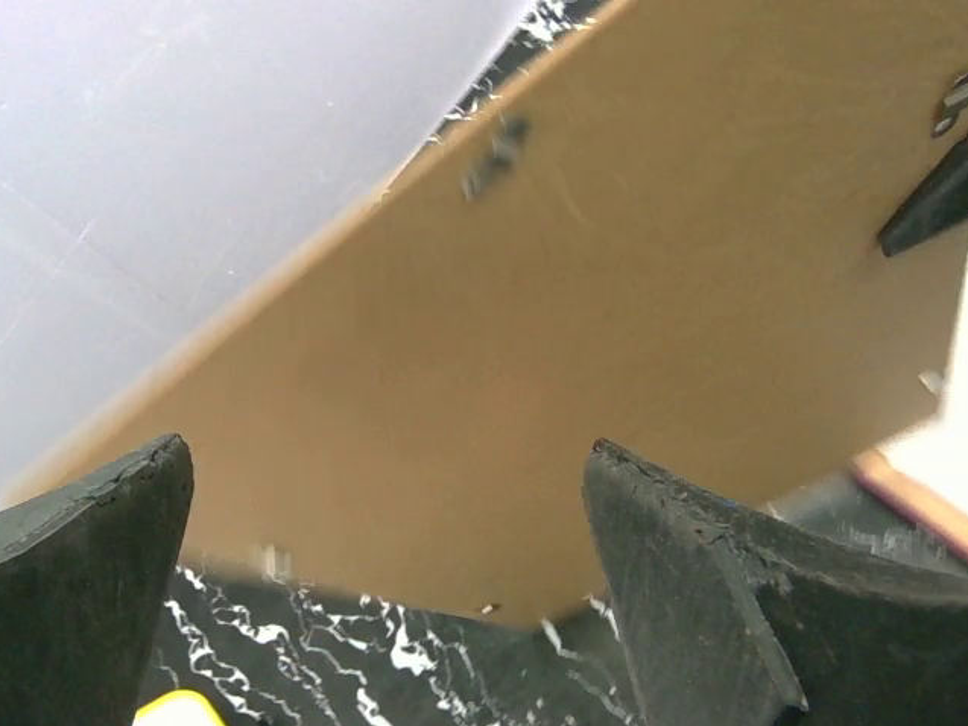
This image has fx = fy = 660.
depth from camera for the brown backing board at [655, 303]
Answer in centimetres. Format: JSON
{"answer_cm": 21.7}

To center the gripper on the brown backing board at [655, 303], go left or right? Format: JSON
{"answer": "right"}

